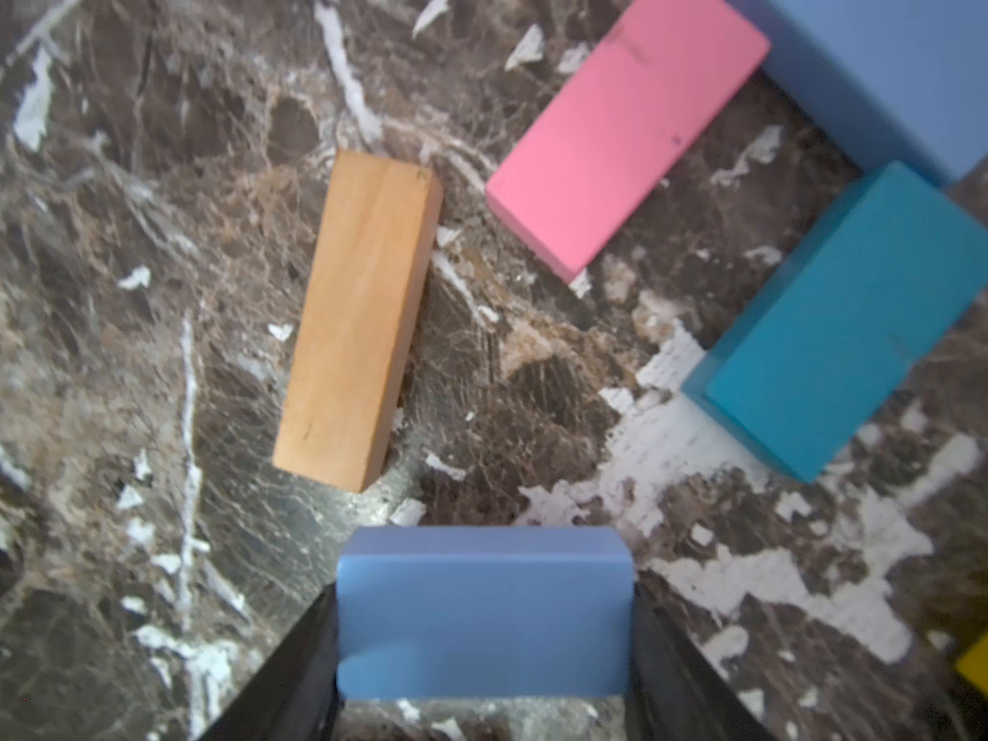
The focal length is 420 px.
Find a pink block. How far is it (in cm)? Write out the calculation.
Location: (619, 135)
Opposite edges: (571, 77), (673, 164)
Size in pixels = √((673 - 571)² + (164 - 77)²) = 134 px
Real size ≈ 2.9 cm
Depth = focal length · real size / size in pixels = 420 · 2.9 / 134 = 9.1 cm
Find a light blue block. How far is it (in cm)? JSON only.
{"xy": [485, 608], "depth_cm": 8.4}
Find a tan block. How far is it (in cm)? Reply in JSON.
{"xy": [360, 320], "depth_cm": 10.0}
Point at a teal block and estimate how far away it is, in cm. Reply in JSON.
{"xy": [851, 320], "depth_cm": 8.8}
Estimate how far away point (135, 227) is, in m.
0.122
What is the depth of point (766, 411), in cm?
9.0
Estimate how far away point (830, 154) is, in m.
0.100
